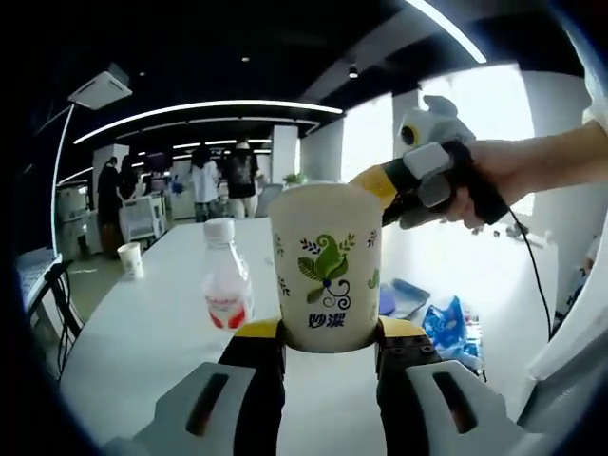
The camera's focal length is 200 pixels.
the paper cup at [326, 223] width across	47 mm
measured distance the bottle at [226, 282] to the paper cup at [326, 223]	144 mm
